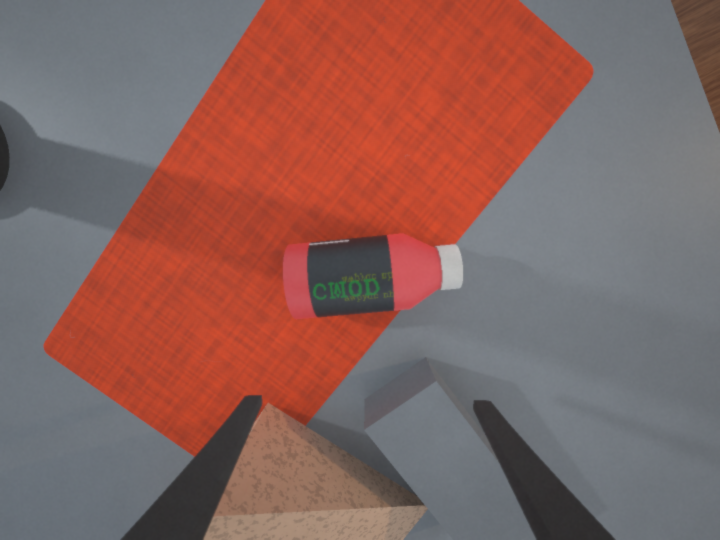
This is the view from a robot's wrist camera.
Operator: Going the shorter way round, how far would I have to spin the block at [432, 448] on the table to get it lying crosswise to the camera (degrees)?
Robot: 53
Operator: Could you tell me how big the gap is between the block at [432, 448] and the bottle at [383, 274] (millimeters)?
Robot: 50
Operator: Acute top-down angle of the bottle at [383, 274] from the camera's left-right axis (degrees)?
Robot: 6
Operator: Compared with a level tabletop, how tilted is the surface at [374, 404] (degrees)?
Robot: 90
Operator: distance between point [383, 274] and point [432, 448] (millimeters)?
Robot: 130
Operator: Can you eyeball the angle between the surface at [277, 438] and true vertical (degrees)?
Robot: 0
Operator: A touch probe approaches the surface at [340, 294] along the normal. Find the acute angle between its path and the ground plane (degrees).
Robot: 75
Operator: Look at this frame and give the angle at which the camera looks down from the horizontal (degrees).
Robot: 82
